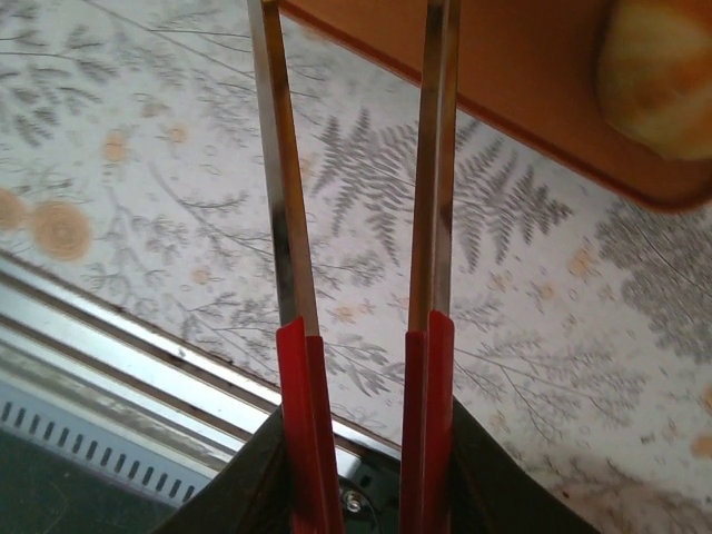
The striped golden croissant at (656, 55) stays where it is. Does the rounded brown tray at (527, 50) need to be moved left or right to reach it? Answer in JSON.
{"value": "right"}
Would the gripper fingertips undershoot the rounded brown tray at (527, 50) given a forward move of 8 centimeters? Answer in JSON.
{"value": true}
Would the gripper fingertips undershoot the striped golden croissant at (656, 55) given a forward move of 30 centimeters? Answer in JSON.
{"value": false}
